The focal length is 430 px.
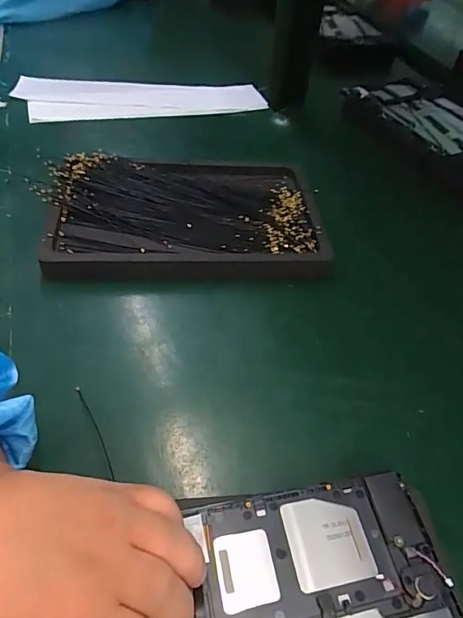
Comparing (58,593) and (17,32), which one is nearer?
(58,593)

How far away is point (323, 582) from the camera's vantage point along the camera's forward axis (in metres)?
0.213

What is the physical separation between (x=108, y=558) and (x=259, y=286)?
9.58 inches

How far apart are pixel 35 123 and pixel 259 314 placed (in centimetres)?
39.0

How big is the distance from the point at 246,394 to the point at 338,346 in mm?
86

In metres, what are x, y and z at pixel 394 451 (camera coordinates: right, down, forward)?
(0.109, 0.096, 0.288)

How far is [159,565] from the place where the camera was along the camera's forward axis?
0.579 feet

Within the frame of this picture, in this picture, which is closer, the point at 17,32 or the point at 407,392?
the point at 407,392

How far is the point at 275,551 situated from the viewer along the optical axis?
22.1 cm

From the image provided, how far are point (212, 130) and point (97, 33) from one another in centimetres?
49.2

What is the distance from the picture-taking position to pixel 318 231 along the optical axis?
1.305 ft

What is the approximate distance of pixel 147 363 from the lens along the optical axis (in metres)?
0.317

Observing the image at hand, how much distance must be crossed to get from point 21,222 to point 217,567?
0.336 meters

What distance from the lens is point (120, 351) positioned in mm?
321

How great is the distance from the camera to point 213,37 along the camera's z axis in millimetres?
956

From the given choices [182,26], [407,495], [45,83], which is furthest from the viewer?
[182,26]

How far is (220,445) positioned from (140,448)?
2.03 inches

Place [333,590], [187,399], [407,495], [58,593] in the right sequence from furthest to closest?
1. [187,399]
2. [407,495]
3. [333,590]
4. [58,593]

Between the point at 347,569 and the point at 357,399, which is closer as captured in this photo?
the point at 347,569

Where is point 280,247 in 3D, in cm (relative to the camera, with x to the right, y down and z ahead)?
(4.4, -5.6, 38.6)

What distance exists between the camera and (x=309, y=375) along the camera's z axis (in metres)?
0.321

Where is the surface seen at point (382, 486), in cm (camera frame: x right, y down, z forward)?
(8.5, 10.0, 24.2)

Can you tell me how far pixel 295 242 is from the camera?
392 millimetres
